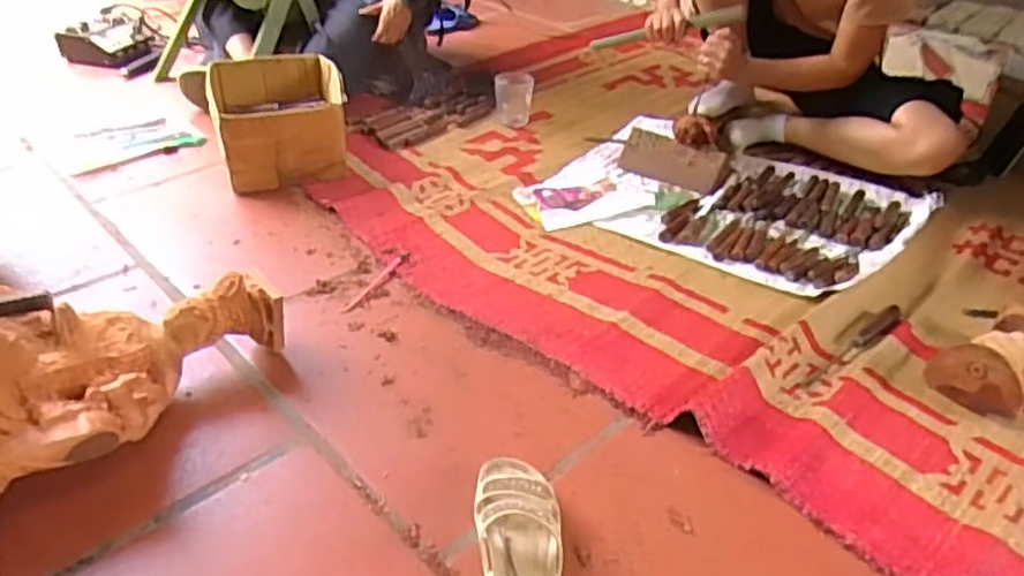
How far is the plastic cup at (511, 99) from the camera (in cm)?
171.9
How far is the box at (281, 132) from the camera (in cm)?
150.8
